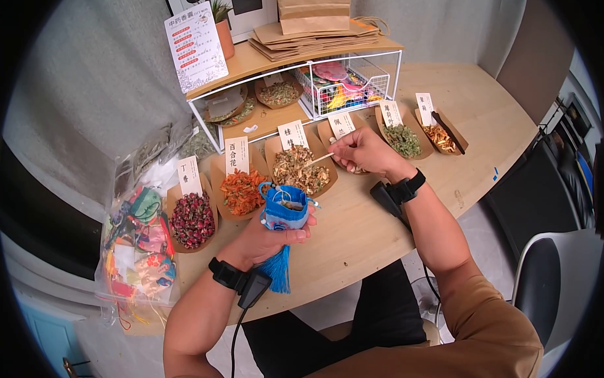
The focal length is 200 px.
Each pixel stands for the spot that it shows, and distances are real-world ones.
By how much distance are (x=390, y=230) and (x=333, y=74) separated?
41.8cm

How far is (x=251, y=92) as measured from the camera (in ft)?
1.768

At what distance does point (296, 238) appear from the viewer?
0.956 ft

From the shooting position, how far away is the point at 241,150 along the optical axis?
0.429 meters

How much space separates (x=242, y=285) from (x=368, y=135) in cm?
32.1

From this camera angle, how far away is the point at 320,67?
1.597ft

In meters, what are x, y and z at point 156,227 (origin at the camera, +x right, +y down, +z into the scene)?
(-0.330, 0.089, 0.362)

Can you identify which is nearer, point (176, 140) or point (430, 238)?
point (430, 238)

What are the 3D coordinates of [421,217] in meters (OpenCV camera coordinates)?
(0.196, 0.047, 0.286)

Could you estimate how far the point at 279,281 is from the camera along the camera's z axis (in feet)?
1.054

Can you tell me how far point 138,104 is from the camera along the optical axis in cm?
39.6

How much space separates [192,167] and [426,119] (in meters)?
0.615

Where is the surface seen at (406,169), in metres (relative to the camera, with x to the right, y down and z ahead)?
(0.165, -0.030, 0.285)

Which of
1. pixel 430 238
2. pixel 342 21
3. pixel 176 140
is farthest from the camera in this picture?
pixel 176 140

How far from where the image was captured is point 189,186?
0.402 m

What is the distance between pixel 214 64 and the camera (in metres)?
0.302

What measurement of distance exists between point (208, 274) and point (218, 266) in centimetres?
2.4

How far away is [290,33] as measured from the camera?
0.336m

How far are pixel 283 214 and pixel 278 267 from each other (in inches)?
4.73

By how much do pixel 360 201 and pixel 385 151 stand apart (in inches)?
4.81

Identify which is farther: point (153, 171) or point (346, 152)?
point (153, 171)

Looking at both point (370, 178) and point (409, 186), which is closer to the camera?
point (409, 186)

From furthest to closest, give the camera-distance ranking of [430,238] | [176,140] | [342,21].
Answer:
[176,140], [342,21], [430,238]
